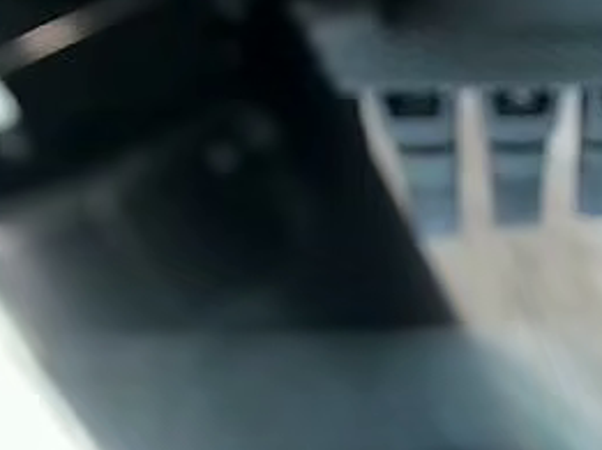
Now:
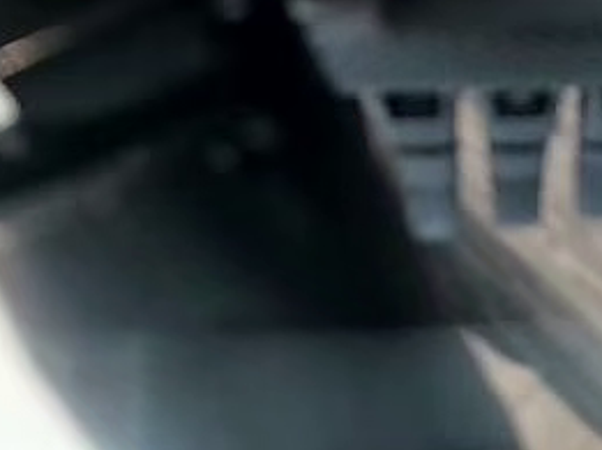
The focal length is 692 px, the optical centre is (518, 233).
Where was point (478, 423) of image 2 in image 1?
on the gripper
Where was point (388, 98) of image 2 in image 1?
on the gripper
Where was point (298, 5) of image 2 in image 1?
on the gripper
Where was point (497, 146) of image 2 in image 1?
on the gripper
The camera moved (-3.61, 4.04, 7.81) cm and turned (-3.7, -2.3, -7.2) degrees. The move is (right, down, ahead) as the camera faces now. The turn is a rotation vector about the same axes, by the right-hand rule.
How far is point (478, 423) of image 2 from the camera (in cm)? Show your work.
Match in image 1: it moves with the camera, so can't triangulate
Depth by eye ≈ 7.0 cm
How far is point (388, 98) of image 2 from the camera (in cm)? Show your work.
Match in image 1: it moves with the camera, so can't triangulate
Depth by eye ≈ 12.9 cm
